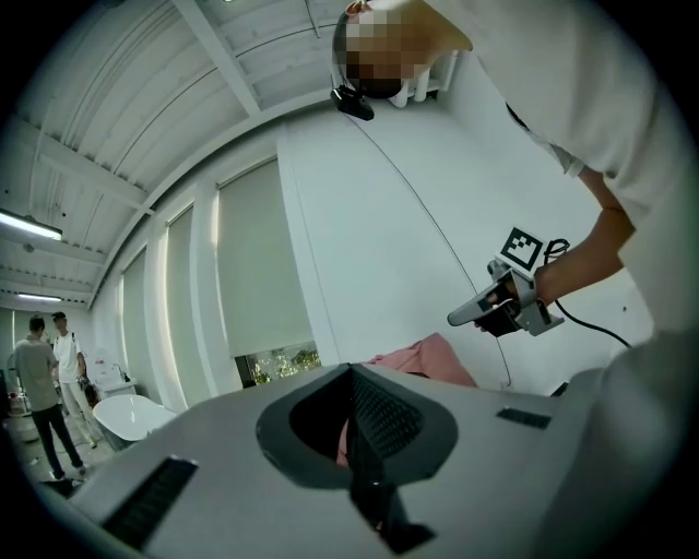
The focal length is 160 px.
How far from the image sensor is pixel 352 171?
0.958 metres

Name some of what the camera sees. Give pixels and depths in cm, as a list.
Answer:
- pink chair [431,357]: 66.1 cm

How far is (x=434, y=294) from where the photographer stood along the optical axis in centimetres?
79.2

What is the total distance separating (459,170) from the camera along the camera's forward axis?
0.880 m

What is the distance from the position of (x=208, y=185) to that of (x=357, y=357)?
195.4 cm

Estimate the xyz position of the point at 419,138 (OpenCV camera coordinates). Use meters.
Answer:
(0.545, -1.067, 0.953)

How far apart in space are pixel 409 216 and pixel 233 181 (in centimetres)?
166.9

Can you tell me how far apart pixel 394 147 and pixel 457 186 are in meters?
0.504

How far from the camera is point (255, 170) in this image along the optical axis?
1.292 meters

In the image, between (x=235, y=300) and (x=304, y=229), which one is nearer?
(x=304, y=229)

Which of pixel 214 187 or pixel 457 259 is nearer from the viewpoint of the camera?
pixel 457 259

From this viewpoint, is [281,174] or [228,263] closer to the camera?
[281,174]

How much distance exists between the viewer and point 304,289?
84.5 centimetres

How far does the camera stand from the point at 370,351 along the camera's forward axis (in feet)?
2.588

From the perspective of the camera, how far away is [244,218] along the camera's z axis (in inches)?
47.88

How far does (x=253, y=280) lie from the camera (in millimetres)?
1123

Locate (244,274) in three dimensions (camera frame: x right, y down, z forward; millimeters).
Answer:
(-786, -40, 1140)

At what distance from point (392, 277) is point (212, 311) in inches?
50.51
